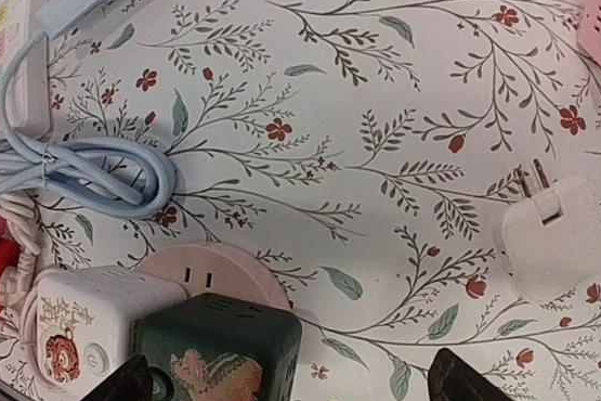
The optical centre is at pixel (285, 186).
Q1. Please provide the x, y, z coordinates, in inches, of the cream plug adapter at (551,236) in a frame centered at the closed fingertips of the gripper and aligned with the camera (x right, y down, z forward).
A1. (5.4, -1.0, 2.5)

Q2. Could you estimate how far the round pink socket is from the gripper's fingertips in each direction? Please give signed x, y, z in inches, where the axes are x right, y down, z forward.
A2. (-1.3, -0.4, 3.5)

